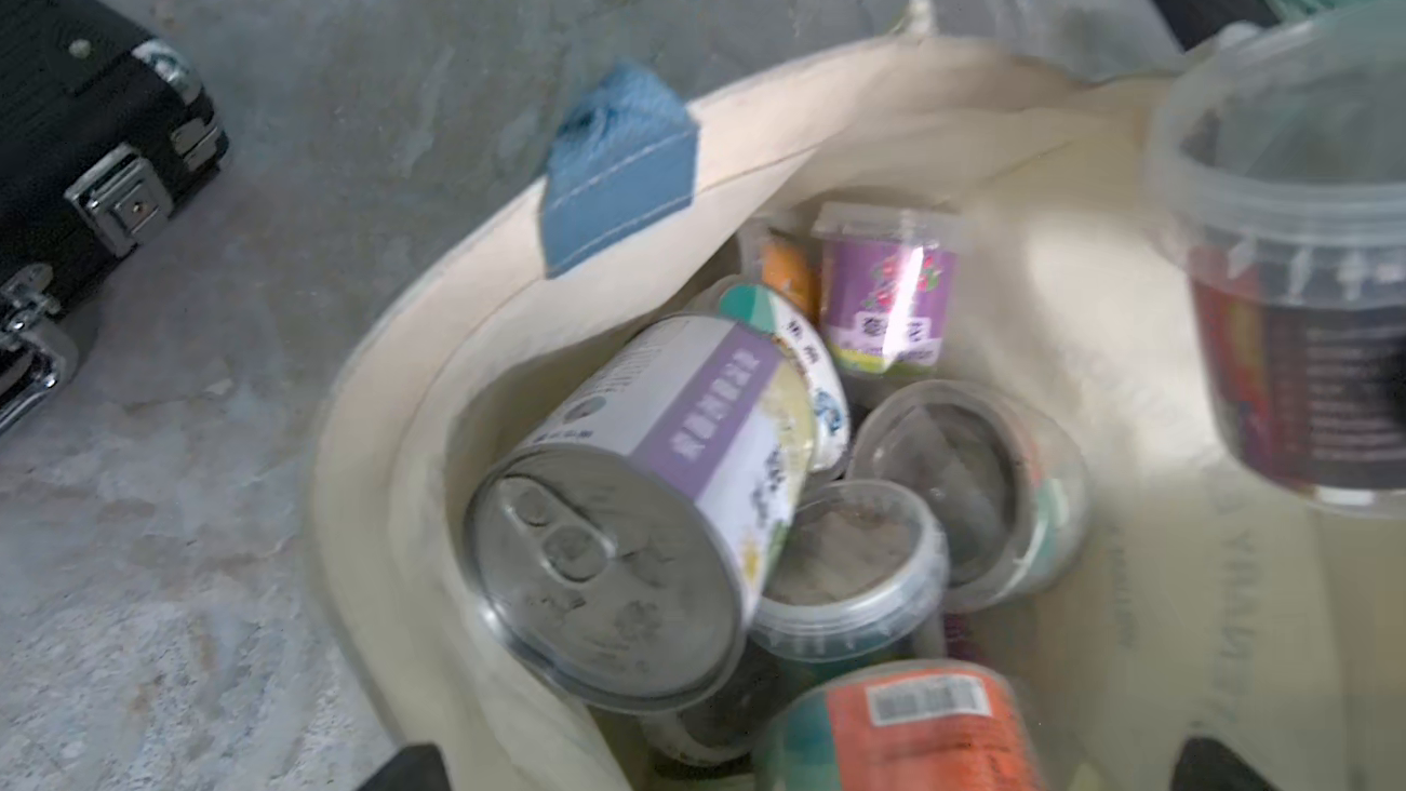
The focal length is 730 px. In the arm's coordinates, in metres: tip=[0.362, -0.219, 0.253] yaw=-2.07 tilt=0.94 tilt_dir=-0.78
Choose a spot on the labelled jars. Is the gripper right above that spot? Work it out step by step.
Labelled jars: at (639, 501)
Going straight down, the gripper lands at: (596, 722)
Offset right in the image ≈ -0.014 m, ignoring height (the point only appears right of the landing spot because of the viewpoint)
Offset up in the image ≈ 0.048 m
Image right, in the arm's axes = (cos(yaw), sin(yaw)) = (cos(-2.07), sin(-2.07)) = (-0.479, -0.878)
Image up, in the arm's axes = (-sin(yaw), cos(yaw)) = (0.878, -0.479)
Move = offset right · image right + offset up · image up = -0.014 · (-0.479, -0.878) + 0.048 · (0.878, -0.479) = (0.049, -0.011) m
Target = tip + move = (0.362, -0.219) + (0.049, -0.011) = (0.411, -0.230) m
Distance to move = √(0.049² + (-0.011)²) = 0.050 m
Lined up (within 0.02 m)? 0.050 ≥ 0.02, so no
